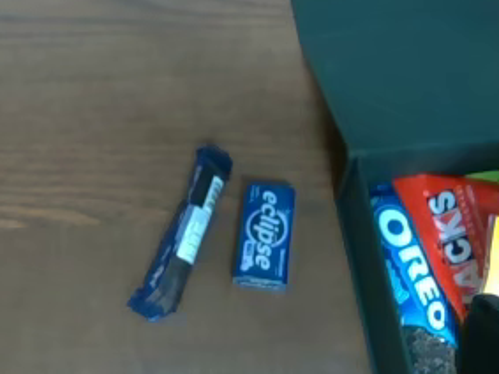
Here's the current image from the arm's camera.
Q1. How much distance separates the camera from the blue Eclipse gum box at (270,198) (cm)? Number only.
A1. 44.5

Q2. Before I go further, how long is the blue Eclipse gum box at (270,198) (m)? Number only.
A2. 0.080

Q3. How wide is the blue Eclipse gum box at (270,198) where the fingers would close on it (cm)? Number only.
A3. 3.8

